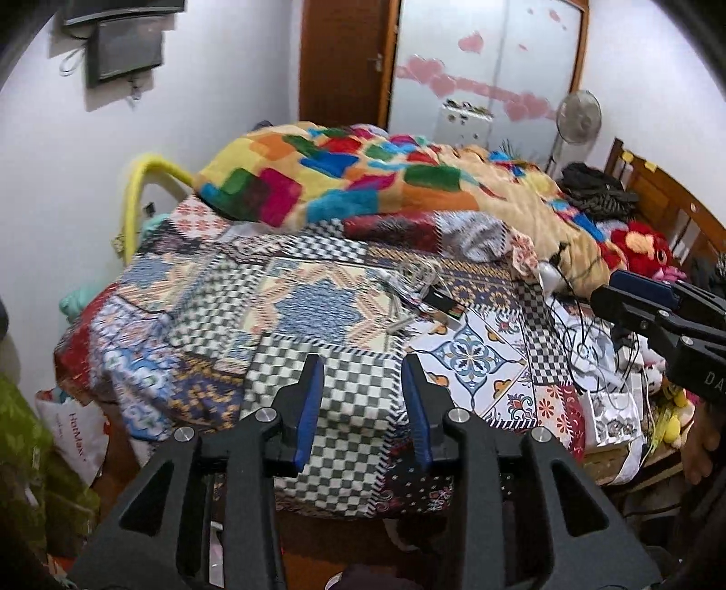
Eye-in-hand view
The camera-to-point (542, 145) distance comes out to 1729 mm.
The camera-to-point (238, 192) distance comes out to 671 mm.
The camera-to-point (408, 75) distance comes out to 1567 mm.
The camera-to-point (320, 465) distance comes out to 309 mm.
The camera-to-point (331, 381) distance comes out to 337 mm.
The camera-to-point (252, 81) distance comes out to 1530 mm.
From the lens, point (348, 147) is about 872 mm away.
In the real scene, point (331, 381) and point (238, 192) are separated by 590 mm, point to point.
